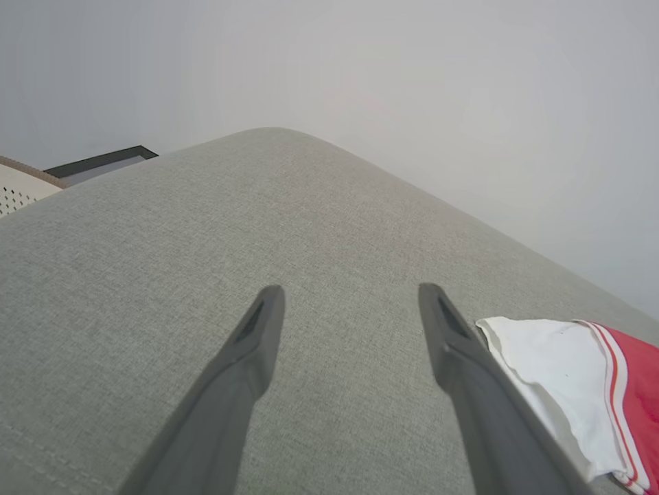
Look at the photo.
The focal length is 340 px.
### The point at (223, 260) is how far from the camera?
Approximately 25.8 centimeters

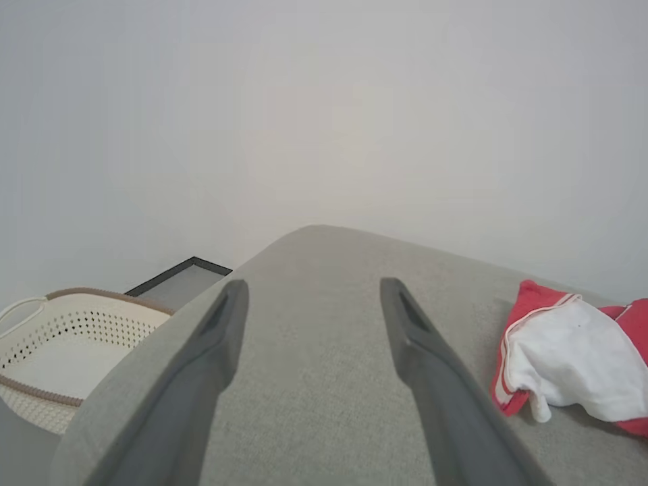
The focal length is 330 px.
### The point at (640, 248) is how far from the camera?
Approximately 63.5 centimeters

